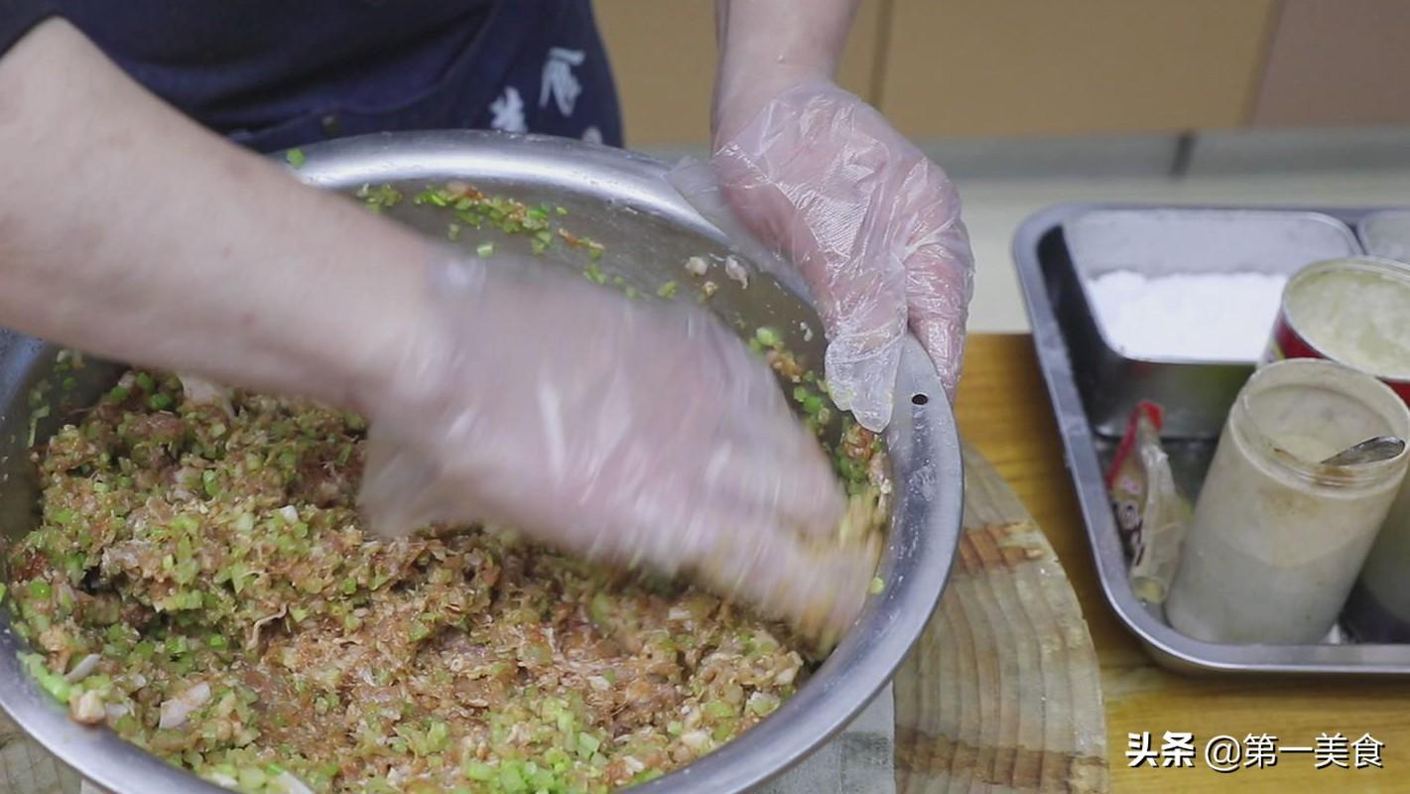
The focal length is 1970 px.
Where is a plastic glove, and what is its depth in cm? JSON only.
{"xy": [611, 442], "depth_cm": 65.1}
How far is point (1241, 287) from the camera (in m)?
0.92
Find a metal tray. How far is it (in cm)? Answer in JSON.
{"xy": [1166, 258], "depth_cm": 93.1}
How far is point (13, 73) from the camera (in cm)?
59.5
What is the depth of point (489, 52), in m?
0.84
